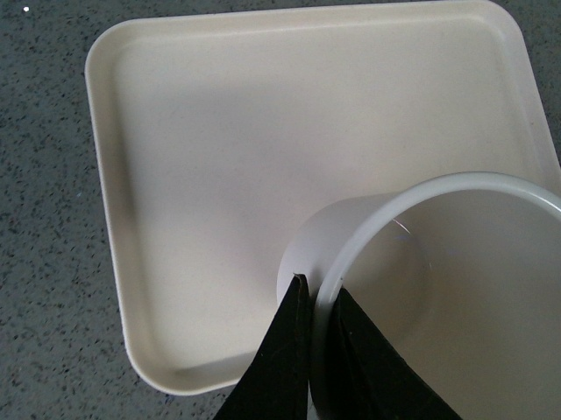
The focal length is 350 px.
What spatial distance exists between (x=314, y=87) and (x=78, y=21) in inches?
6.07

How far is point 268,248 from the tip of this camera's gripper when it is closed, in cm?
11.2

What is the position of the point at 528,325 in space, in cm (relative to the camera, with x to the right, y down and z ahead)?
(8.9, 4.0, 12.4)

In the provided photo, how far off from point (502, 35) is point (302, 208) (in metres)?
0.216

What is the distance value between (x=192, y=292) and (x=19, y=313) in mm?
89

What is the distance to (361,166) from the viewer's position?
23.2 cm

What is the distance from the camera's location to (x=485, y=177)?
85mm

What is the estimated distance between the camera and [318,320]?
0.081 meters

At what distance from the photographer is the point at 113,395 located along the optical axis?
0.605ft

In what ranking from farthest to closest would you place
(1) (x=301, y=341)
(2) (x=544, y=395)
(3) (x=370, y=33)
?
(3) (x=370, y=33)
(2) (x=544, y=395)
(1) (x=301, y=341)

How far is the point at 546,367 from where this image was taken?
0.373 ft

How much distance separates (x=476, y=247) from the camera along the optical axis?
14.1 centimetres

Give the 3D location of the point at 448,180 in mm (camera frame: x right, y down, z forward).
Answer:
(41, -8, 84)

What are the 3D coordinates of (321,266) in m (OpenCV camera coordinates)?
(0.011, 0.014, 0.092)

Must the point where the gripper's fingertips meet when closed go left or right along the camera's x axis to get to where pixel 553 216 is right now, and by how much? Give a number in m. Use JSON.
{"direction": "right", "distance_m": 0.063}

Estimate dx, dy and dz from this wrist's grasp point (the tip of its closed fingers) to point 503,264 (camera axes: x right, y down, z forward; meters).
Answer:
(0.076, -0.002, 0.030)

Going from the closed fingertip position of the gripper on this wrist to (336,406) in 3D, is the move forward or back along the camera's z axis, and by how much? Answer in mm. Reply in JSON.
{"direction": "back", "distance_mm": 28}

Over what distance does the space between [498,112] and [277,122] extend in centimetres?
16.9

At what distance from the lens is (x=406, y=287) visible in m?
0.179

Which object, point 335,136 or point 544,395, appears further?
point 335,136

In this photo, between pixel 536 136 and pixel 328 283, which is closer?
pixel 328 283

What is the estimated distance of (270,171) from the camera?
0.726 feet

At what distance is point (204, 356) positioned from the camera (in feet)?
0.641

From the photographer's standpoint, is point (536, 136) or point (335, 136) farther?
point (536, 136)

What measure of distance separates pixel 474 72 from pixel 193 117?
21.2 cm

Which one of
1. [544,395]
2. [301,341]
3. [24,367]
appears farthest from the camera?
[24,367]

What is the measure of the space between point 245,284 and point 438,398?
154 mm
